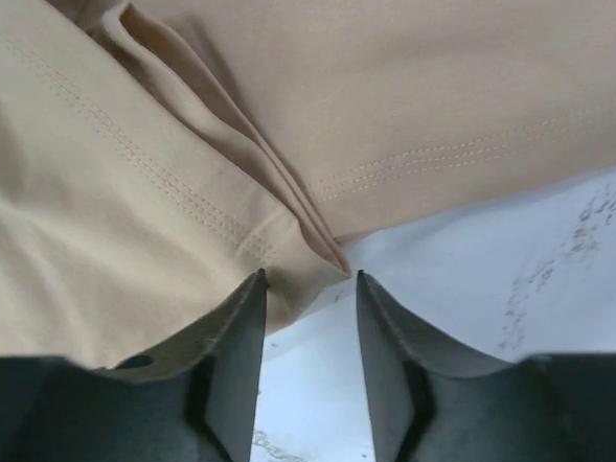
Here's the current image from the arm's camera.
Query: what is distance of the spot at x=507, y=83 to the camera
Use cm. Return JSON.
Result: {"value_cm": 12.5}
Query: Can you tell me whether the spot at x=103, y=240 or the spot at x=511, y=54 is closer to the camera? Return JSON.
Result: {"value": "spot at x=511, y=54"}
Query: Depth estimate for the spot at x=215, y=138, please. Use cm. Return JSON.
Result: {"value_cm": 13.8}
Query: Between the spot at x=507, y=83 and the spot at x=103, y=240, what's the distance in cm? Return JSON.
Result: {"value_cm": 15.4}
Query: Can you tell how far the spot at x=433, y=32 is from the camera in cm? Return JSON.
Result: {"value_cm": 12.3}
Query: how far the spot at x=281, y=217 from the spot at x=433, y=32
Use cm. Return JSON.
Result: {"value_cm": 7.6}
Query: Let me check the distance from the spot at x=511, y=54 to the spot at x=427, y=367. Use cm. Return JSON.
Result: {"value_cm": 10.6}
